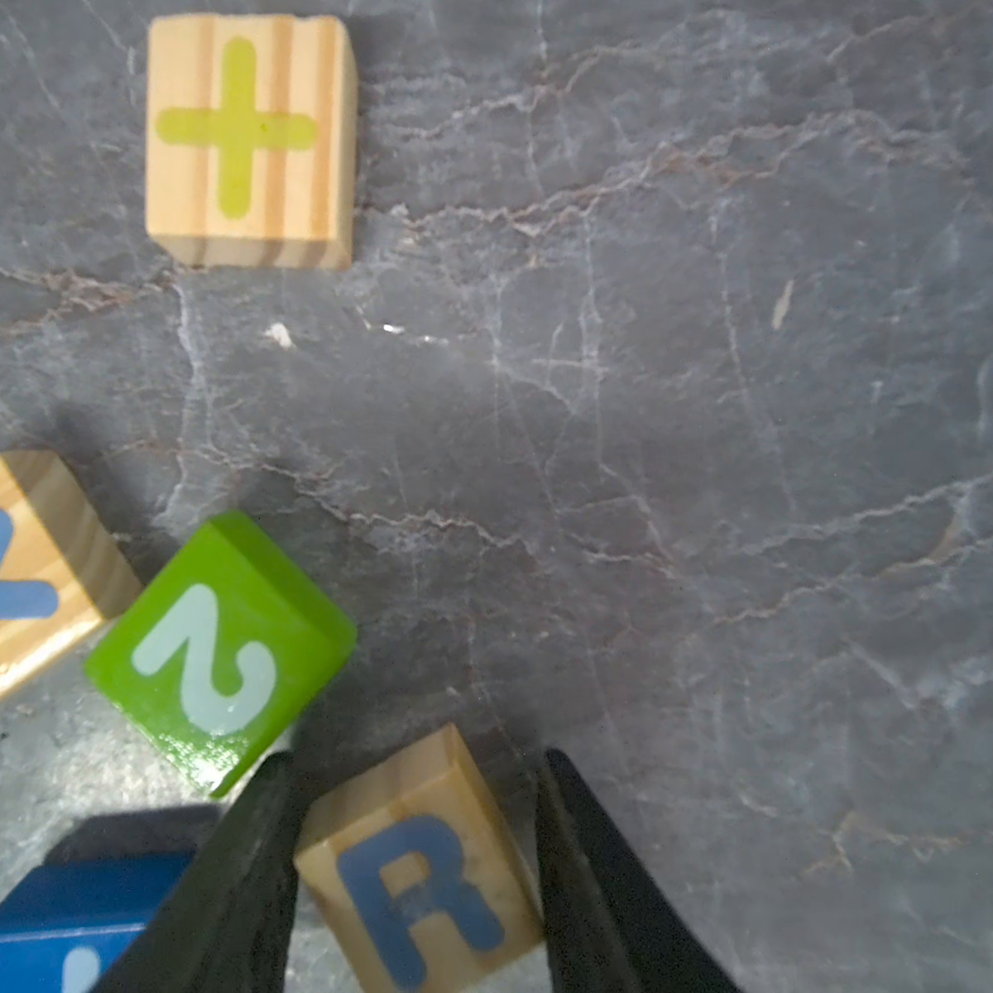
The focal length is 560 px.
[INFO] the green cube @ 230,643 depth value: 8.4 centimetres
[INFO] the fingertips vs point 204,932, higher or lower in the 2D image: higher
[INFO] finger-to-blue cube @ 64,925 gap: 5.9 centimetres
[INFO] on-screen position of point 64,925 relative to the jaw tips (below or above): below
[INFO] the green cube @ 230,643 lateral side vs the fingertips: left
